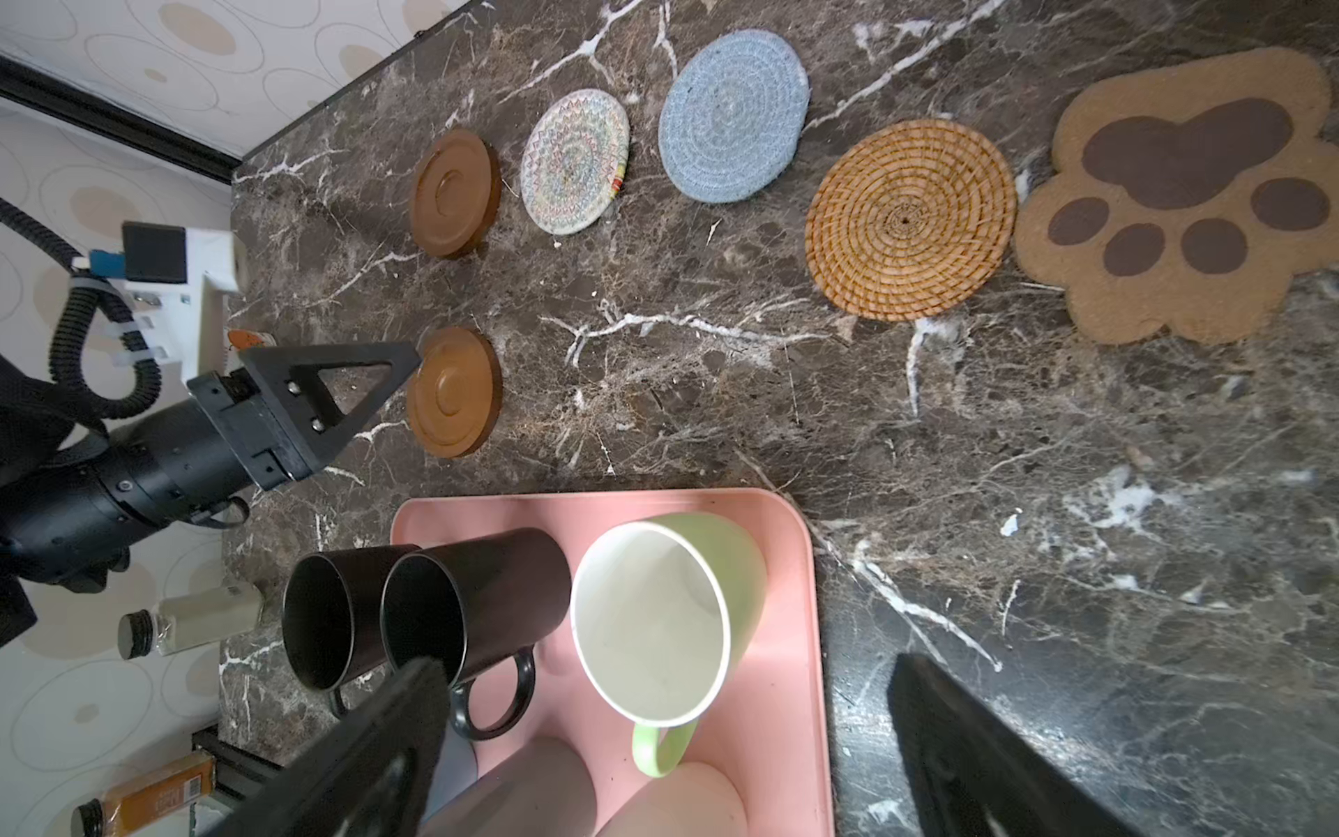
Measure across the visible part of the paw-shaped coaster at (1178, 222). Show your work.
Physical span ≈ 12.0 cm
Opposite edges: (1159, 70), (1197, 341)
Span in the image = √((1197 - 1159)² + (341 - 70)²) = 274 px
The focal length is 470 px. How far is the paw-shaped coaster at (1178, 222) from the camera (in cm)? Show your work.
Distance from the camera = focal length · physical span / span in the image = 470 · 12.0 / 274 = 20.6 cm
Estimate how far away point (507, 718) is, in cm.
32.7
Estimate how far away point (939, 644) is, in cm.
25.0
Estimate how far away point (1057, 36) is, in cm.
24.1
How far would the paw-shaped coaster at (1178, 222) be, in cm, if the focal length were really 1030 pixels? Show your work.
Distance from the camera = focal length · physical span / span in the image = 1030 · 12.0 / 274 = 45.1 cm
